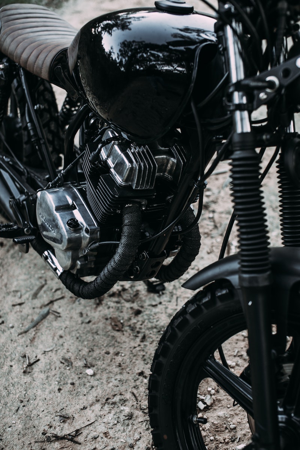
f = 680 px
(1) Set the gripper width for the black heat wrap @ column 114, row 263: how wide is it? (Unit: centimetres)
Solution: Measured across, the black heat wrap @ column 114, row 263 comes to 4.8 cm.
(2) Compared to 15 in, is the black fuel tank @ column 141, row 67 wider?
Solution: no
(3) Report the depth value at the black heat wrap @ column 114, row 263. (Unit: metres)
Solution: The distance from the camera to the black heat wrap @ column 114, row 263 is 1.679 m.
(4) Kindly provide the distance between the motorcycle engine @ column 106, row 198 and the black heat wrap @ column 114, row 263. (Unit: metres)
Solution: Going straight from the motorcycle engine @ column 106, row 198 to the black heat wrap @ column 114, row 263 covers 0.160 m.
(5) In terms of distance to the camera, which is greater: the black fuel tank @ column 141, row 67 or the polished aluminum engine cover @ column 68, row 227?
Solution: Ranking the black fuel tank @ column 141, row 67 and the polished aluminum engine cover @ column 68, row 227 by depth, the farther comes out as the polished aluminum engine cover.
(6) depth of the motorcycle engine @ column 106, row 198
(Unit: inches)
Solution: The z-distance from the camera to the motorcycle engine @ column 106, row 198 is 66.1 in.
